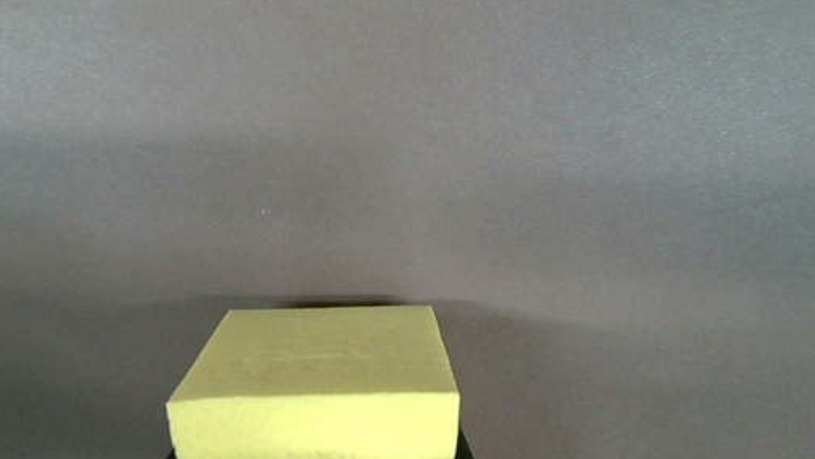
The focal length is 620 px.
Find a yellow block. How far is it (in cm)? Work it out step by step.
Position in the image: (314, 416)
Endpoints: (177, 453), (452, 453)
Span in pixels = 452 − 177 = 275 px
Physical span ≈ 5.7 cm
Distance = focal length × physical span ÷ span in pixels = 620 × 5.7 ÷ 275 = 12.9 cm
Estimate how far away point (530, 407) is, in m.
0.21
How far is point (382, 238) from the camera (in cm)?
20.1
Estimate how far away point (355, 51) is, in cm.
19.4
